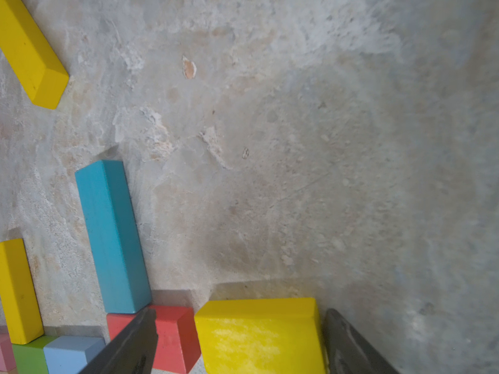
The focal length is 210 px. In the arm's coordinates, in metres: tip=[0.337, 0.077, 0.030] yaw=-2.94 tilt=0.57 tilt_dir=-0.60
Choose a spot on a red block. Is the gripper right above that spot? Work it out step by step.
Red block: pixel (178, 346)
Spot straight below the gripper: (238, 318)
Gap right in the image ≈ -0.037 m
Gap up in the image ≈ -0.026 m
Image right, in the arm's axes = (cos(yaw), sin(yaw)) = (cos(-2.94), sin(-2.94)) = (-0.980, -0.200)
Image up, in the arm's axes = (-sin(yaw), cos(yaw)) = (0.200, -0.980)
Move = gap right × image right + gap up × image up = -0.037 × (-0.980, -0.200) + (-0.026) × (0.200, -0.980) = (0.031, 0.033) m
New position = tip + move = (0.337, 0.077) + (0.031, 0.033) = (0.368, 0.110) m
Length of the move = √(0.031² + 0.033²) = 0.045 m
Lined up (within 0.02 m)? 0.045 ≥ 0.02, so no
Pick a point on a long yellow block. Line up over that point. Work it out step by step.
Long yellow block: pixel (7, 252)
Spot straight below the gripper: (238, 318)
Gap right in the image ≈ -0.232 m
Gap up in the image ≈ -0.004 m
Image right, in the arm's axes = (cos(yaw), sin(yaw)) = (cos(-2.94), sin(-2.94)) = (-0.980, -0.200)
Image up, in the arm's axes = (-sin(yaw), cos(yaw)) = (0.200, -0.980)
Move = gap right × image right + gap up × image up = -0.232 × (-0.980, -0.200) + (-0.004) × (0.200, -0.980) = (0.227, 0.050) m
New position = tip + move = (0.337, 0.077) + (0.227, 0.050) = (0.564, 0.127) m
Length of the move = √(0.227² + 0.050²) = 0.232 m
Lined up before moving (within 0.02 m)? 0.232 ≥ 0.02, so no
